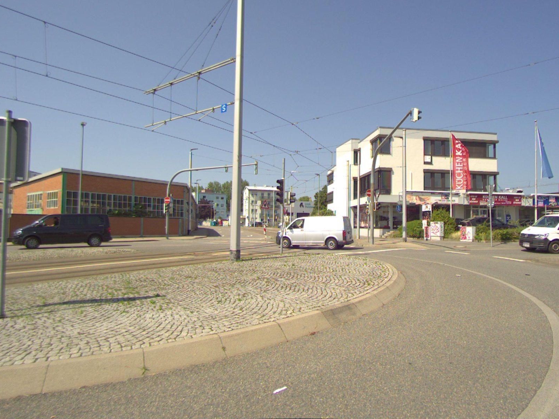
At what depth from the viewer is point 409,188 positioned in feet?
120

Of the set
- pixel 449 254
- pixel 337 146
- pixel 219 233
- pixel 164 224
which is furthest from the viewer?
pixel 337 146

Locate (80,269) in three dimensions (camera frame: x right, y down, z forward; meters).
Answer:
(-6.42, 1.88, 11.55)

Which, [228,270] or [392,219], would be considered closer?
[228,270]

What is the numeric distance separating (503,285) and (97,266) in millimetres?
12219

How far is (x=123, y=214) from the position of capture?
32597 millimetres

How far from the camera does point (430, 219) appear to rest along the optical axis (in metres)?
27.6

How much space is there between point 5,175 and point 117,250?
42.6ft

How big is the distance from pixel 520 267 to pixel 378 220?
97.0 feet

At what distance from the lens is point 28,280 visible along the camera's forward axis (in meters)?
9.55

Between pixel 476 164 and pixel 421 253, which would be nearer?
pixel 421 253

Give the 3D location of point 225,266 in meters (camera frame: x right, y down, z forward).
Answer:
(-1.57, 1.61, 10.22)

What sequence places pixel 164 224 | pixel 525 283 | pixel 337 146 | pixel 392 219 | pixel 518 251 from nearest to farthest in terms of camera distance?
pixel 525 283 < pixel 518 251 < pixel 164 224 < pixel 392 219 < pixel 337 146

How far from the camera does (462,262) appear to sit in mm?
12009

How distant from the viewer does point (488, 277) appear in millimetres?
8538

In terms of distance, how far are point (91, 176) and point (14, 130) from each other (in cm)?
3042

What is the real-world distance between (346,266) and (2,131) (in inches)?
296

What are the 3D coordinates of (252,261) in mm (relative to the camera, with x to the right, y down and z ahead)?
(-892, 1657, 11423)

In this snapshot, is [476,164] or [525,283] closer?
[525,283]

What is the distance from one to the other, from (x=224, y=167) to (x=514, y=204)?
1275 inches

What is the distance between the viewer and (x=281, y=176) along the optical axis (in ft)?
50.7

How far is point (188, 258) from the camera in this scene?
48.3 feet

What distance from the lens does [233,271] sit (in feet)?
29.5
